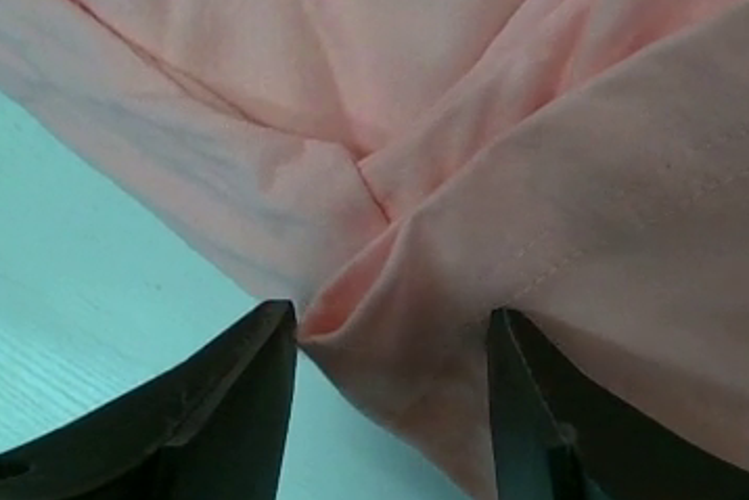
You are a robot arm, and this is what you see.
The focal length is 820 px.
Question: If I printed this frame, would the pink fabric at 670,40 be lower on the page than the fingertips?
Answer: no

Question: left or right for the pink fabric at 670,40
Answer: right

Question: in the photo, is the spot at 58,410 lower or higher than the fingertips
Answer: lower

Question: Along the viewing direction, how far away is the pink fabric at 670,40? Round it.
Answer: about 0.12 meters

